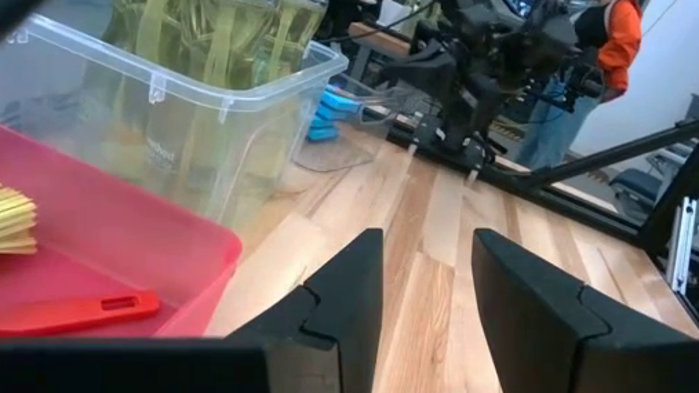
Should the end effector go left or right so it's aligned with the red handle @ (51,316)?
left

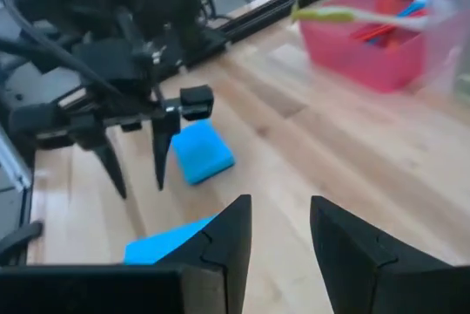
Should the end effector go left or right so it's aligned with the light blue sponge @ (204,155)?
left

